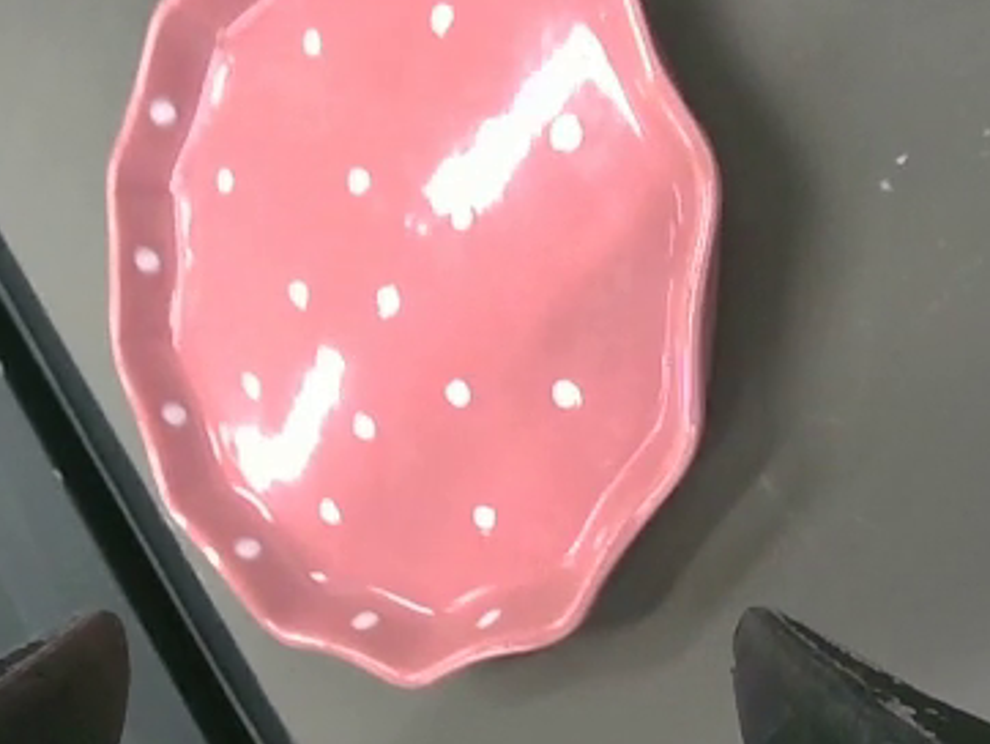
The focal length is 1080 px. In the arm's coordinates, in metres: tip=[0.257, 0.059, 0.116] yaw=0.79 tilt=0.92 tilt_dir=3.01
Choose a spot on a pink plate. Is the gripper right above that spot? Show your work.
Pink plate: at (414, 192)
Where the gripper would land: (732, 520)
Gap right in the picture ≈ -0.084 m
Gap up in the picture ≈ 0.072 m
Picture right, in the arm's axes = (cos(yaw), sin(yaw)) = (cos(0.79), sin(0.79)) = (0.704, 0.710)
Picture up, in the arm's axes = (-sin(yaw), cos(yaw)) = (-0.710, 0.704)
Move = gap right * picture right + gap up * picture up = -0.084 * (0.704, 0.710) + 0.072 * (-0.710, 0.704) = (-0.110, -0.009) m
Target = tip + move = (0.257, 0.059) + (-0.110, -0.009) = (0.147, 0.050) m
Distance to move = sqrt((-0.110)^2 + (-0.009)^2) = 0.110 m
Lined up (within 0.02 m)? 0.110 >= 0.02, so no
